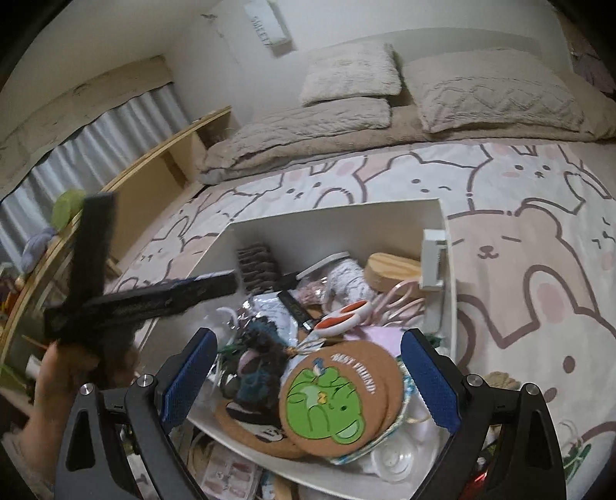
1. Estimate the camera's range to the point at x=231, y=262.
about 358 mm
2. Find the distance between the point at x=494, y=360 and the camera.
about 176 mm
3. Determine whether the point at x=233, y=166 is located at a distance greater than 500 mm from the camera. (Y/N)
Y
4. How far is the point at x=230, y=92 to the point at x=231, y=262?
about 1208 mm
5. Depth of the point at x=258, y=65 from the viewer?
about 869 mm
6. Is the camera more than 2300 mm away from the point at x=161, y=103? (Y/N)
N
